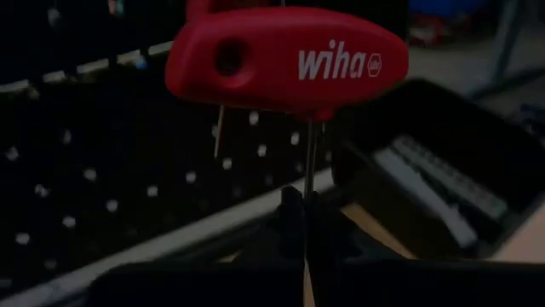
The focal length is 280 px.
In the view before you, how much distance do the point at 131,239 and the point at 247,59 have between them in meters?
0.230

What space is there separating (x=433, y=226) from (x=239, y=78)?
16.9cm

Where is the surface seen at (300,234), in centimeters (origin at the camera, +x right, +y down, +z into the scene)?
(0.6, 2.0, 7.0)

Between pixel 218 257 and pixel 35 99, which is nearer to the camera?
pixel 35 99

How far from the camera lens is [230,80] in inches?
2.54

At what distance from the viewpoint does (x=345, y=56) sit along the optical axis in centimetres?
7.2

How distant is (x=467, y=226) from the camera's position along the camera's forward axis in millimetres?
171

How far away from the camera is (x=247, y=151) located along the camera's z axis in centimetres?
24.1

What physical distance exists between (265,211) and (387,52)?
22.0 centimetres

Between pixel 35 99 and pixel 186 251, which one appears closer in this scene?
pixel 35 99

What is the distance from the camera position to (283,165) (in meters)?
0.263

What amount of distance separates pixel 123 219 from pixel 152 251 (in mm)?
46

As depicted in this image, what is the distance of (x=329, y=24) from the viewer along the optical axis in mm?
68

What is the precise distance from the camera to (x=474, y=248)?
15.8 cm

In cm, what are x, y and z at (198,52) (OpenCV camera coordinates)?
(-1.7, -2.3, 6.1)

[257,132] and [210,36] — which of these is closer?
[210,36]

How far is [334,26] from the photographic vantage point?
0.069 metres

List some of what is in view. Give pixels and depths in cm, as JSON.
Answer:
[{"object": "small black bin", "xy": [443, 170], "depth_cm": 20.2}]
